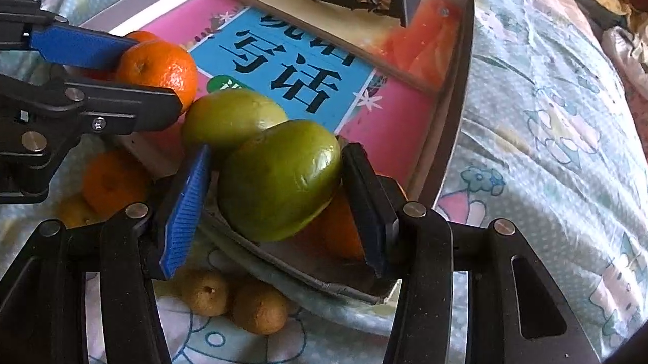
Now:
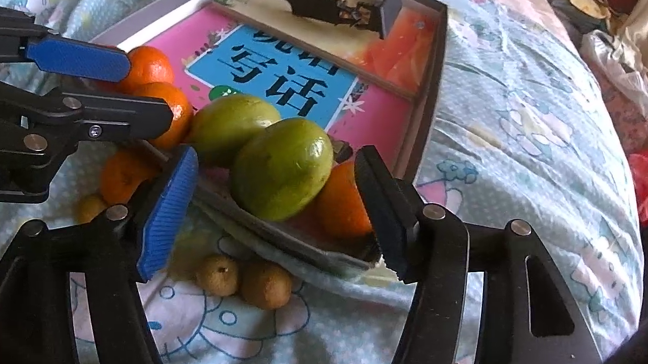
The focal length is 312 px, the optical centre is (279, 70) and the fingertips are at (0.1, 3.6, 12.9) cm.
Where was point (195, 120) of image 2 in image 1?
[188, 115]
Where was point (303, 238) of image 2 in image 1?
[301, 262]
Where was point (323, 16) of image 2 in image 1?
out of view
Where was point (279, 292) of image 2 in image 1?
[272, 318]
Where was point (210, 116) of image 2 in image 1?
[202, 113]
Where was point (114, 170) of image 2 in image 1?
[95, 171]
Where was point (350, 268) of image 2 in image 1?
[354, 301]
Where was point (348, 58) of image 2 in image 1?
[366, 46]
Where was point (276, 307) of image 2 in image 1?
[269, 333]
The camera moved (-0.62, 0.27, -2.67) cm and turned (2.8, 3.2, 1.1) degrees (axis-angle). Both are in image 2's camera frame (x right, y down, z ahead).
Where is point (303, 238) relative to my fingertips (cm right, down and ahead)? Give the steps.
Same point in image 1: (301, 262)
Lens distortion: too large to triangulate
Depth: about 13.9 cm
Right of the camera: about 1.2 cm
Down from the camera: about 8.4 cm
Offset = (right, down, depth) - fingertips = (1.2, 8.4, 13.9) - (0.1, 3.6, 12.9) = (1.1, 4.8, 1.0) cm
Between the fingers? no
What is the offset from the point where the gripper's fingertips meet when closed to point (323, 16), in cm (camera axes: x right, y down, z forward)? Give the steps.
Same point in image 1: out of view, so can't triangulate
Depth: about 27.2 cm
Right of the camera = (x - centre x) * depth / focal length = (323 - 279) * 27.2 / 312 = 3.8 cm
Down from the camera = (y - centre y) * depth / focal length = (16 - 70) * 27.2 / 312 = -4.7 cm
Offset = (right, down, depth) - fingertips = (3.8, -4.7, 27.2) - (0.1, 3.6, 12.9) = (3.7, -8.3, 14.3) cm
Between the fingers? no
